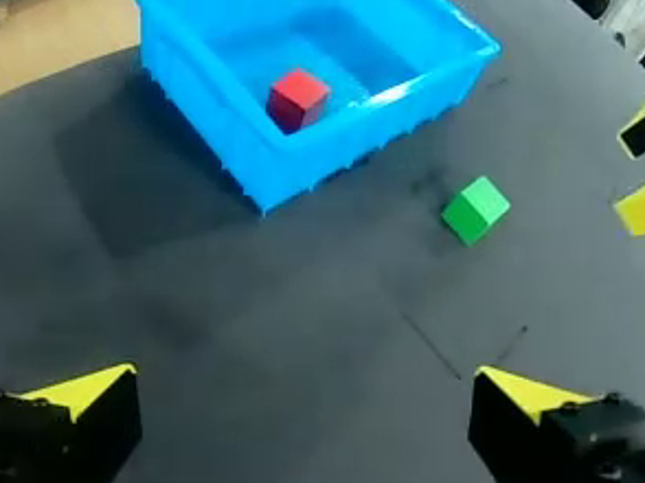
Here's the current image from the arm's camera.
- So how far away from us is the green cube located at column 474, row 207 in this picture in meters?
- 0.287 meters
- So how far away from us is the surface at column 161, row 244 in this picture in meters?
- 0.252 meters
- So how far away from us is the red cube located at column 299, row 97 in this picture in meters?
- 0.287 meters
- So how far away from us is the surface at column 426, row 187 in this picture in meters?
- 0.323 meters
